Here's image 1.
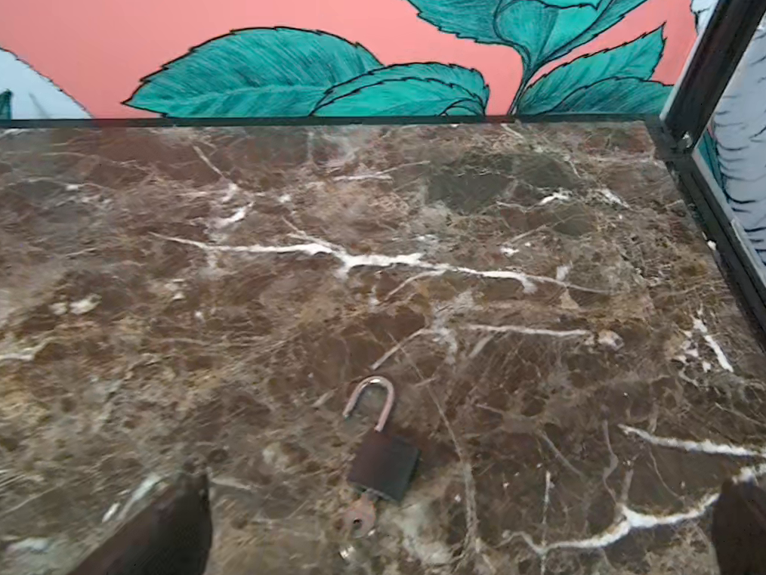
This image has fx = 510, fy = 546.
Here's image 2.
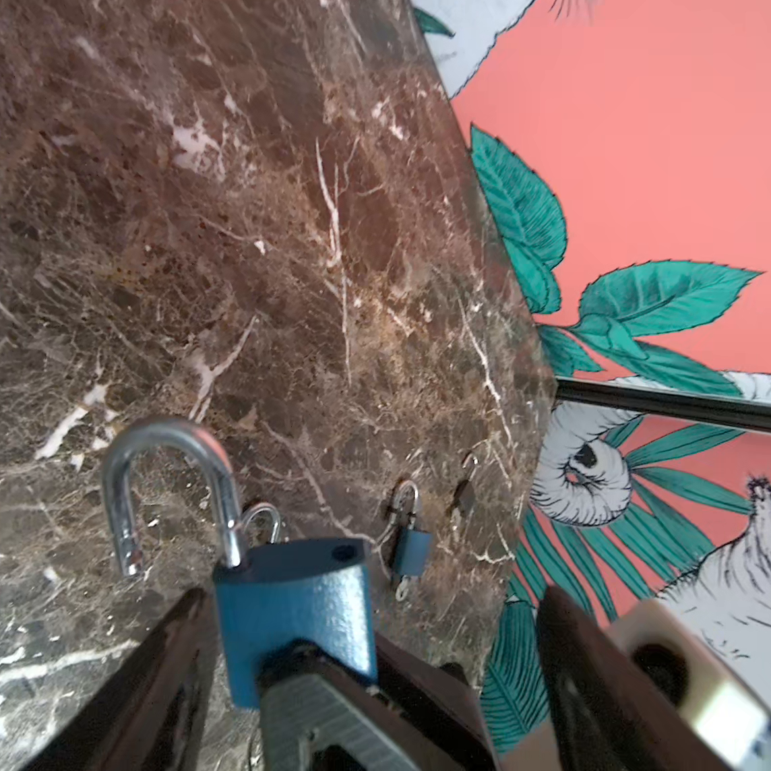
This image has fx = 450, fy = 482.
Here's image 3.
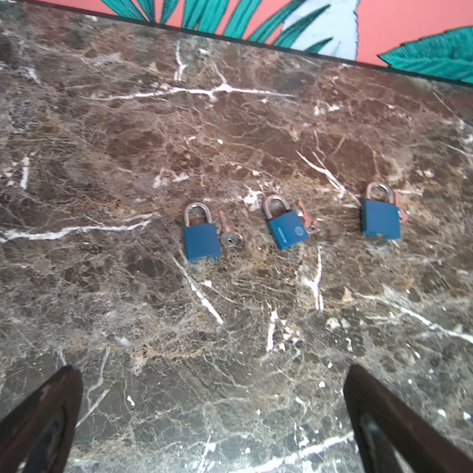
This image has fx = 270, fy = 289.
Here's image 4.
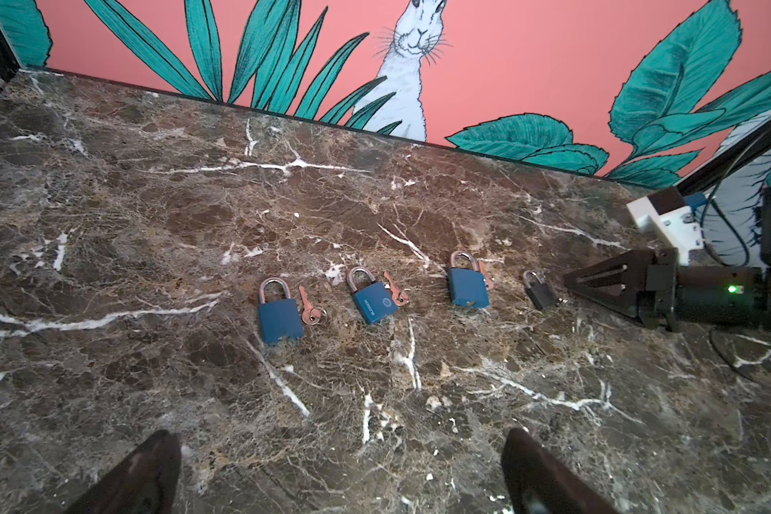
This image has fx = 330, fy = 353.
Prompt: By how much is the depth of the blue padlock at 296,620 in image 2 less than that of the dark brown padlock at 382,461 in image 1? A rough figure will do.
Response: 167 millimetres

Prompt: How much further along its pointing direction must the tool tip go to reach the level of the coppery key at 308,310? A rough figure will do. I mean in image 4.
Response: about 218 millimetres

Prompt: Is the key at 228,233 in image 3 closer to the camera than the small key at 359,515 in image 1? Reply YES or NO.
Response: NO

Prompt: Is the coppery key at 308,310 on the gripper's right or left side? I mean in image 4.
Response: left

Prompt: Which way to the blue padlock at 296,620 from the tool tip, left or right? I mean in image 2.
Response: left

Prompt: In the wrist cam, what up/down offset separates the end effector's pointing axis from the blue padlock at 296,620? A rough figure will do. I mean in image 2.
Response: 13 millimetres down

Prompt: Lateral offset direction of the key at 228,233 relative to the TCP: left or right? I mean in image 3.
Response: right

